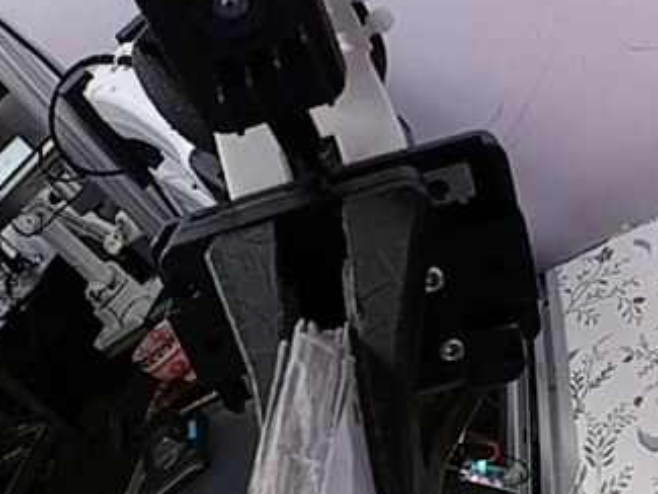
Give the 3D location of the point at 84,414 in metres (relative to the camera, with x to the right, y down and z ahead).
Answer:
(-1.323, 0.875, 3.473)

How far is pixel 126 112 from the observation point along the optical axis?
1.402 ft

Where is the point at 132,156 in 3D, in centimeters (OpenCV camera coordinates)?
(-15.0, -6.9, 51.1)

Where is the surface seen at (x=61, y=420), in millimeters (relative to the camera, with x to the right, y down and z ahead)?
(-1411, 884, 3361)

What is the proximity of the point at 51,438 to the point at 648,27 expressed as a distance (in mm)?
3571

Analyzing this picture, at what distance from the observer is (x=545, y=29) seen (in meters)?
0.570

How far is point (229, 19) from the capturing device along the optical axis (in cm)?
14.2

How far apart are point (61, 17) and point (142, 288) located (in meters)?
0.831

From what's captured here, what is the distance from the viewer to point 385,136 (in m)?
0.237

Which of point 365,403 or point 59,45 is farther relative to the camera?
point 59,45

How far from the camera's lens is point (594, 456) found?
0.431m

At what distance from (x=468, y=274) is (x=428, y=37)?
455mm

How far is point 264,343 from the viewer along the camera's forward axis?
14.8 centimetres

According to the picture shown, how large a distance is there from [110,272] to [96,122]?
0.938 m

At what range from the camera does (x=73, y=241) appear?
128.7cm

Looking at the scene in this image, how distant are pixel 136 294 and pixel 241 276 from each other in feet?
4.204

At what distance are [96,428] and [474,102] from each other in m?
3.247

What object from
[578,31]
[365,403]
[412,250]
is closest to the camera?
[365,403]

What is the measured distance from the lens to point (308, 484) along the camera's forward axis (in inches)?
3.40

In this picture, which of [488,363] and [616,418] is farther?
[616,418]

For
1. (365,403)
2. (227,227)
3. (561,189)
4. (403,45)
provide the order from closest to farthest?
(365,403), (227,227), (403,45), (561,189)

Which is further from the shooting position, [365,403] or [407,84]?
[407,84]

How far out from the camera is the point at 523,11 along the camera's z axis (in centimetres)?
56.6
